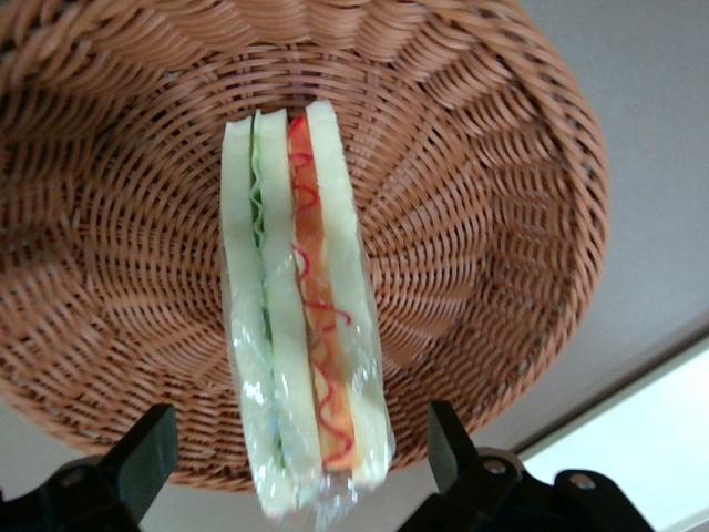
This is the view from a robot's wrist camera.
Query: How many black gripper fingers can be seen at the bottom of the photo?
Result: Two
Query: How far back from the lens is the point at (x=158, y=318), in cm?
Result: ~23.7 cm
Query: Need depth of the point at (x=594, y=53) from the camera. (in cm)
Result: ~20.7 cm
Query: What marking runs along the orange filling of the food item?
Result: A red squiggly line
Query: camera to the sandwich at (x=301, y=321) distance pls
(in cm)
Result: ~15.6 cm
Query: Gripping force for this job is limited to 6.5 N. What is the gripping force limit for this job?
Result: 6.5 N
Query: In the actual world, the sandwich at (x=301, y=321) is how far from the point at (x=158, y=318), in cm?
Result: ~12.1 cm
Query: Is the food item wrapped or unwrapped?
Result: Wrapped in clear plastic
